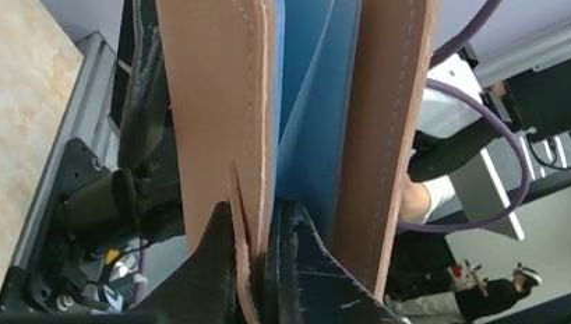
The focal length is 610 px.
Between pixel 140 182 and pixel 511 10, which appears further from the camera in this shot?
pixel 511 10

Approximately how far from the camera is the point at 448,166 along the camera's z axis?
1.851 feet

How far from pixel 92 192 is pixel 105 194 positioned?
0.046 ft

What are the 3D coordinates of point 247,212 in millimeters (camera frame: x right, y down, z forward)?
(-7, 9, 112)

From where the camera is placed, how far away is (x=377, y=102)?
4.85 inches

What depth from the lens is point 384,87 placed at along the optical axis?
0.400 feet

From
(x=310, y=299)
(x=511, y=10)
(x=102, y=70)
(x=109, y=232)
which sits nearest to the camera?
(x=310, y=299)

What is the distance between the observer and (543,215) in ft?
15.693

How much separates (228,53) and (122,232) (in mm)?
432

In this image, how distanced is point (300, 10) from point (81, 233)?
44.5cm

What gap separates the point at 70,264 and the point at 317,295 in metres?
0.456

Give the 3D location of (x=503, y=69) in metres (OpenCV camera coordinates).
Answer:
(0.300, -0.129, 0.839)

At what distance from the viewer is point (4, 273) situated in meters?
0.447

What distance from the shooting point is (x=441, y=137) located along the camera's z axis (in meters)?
0.539

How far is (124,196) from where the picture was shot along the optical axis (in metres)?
0.507

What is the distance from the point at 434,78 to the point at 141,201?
25.4 cm

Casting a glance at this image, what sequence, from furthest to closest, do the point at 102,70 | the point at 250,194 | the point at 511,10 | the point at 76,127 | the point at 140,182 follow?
the point at 511,10 → the point at 102,70 → the point at 76,127 → the point at 140,182 → the point at 250,194

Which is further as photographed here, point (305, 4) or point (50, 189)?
point (50, 189)

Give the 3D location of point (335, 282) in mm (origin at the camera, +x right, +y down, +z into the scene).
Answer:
(8, 19, 98)

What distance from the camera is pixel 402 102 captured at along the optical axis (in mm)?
121

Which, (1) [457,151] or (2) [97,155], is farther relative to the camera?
(2) [97,155]

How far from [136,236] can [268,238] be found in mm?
431

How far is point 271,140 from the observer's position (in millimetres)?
106
